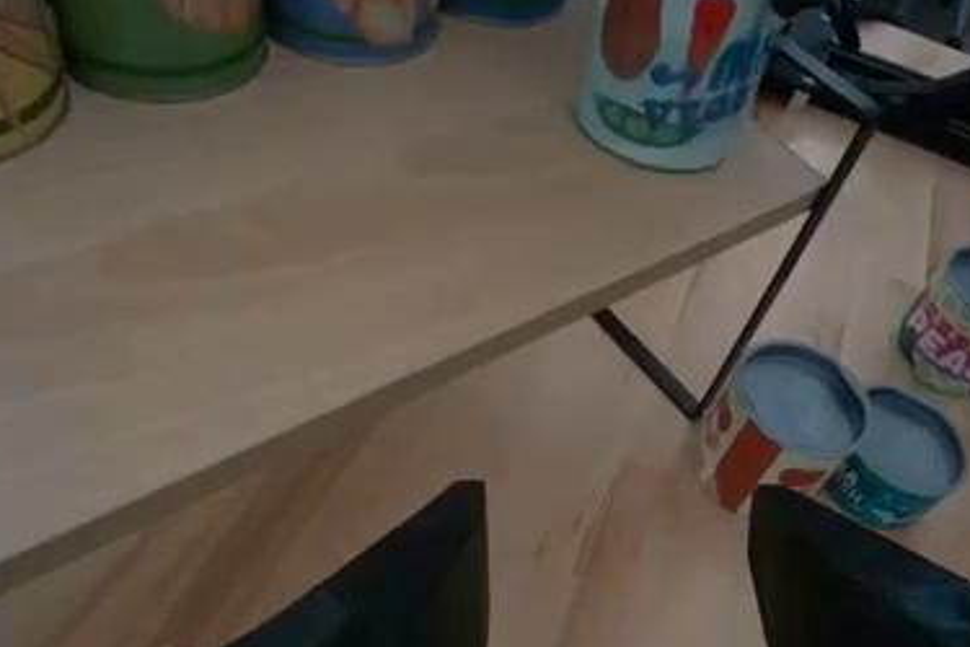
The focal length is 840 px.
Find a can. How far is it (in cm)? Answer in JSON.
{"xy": [676, 53], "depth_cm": 26.1}
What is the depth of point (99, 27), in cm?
23.9
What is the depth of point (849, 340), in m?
0.482
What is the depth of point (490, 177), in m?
0.271
